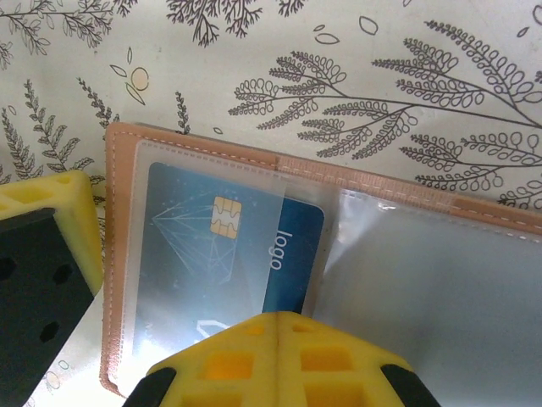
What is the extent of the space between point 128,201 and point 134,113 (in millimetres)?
30

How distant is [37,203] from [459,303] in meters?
0.113

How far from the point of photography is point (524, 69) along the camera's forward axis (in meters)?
0.070

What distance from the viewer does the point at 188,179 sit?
10.3 cm

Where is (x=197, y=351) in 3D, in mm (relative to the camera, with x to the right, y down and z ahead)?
(-16, 31, 69)

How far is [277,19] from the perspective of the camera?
8.8cm

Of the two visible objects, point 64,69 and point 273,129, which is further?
point 64,69

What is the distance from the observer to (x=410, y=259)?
83mm

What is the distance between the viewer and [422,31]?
2.97 inches

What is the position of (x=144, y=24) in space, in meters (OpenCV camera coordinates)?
(-0.041, -0.057, 0.103)

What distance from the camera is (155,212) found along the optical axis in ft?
0.360

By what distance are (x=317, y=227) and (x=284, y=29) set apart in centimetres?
5.3

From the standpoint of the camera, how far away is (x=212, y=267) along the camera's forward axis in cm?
10.5

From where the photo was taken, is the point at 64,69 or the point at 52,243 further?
the point at 64,69

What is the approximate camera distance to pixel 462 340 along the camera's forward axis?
0.082m

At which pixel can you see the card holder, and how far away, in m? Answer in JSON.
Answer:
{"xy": [406, 203], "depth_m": 0.081}

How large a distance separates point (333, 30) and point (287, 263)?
2.47 inches

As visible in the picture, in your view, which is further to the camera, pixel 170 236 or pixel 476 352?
pixel 170 236
